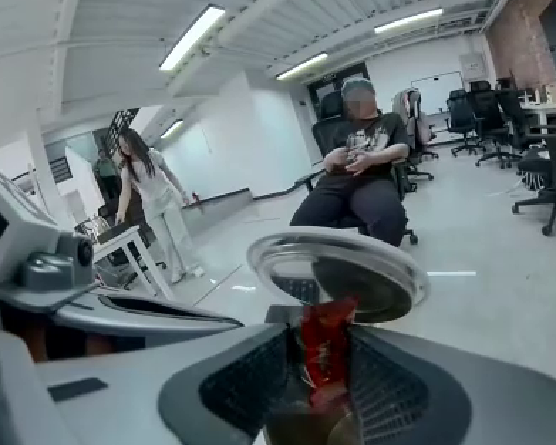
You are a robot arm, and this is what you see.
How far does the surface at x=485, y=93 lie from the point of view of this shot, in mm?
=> Roughly 1777 mm from the viewpoint.
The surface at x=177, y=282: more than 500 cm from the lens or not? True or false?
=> False
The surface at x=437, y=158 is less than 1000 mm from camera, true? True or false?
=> False
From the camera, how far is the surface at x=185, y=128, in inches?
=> The depth is 214.9 in.
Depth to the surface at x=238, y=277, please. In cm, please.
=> Roughly 189.7 cm.
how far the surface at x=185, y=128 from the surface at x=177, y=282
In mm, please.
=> I'd say 4663 mm.
